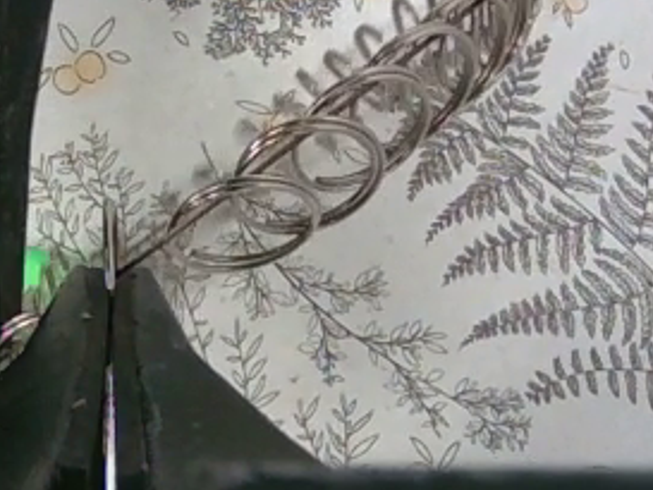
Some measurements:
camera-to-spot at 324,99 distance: 30.6 centimetres.
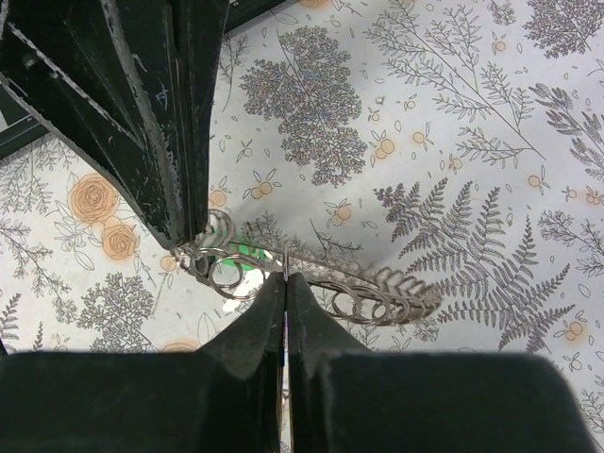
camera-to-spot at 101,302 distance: 29.9 centimetres.
